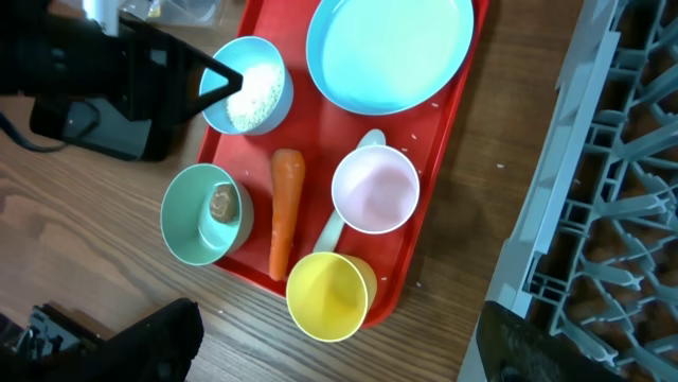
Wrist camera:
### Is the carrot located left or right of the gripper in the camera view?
left

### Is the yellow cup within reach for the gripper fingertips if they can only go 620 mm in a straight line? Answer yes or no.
yes

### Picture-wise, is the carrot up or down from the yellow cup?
up

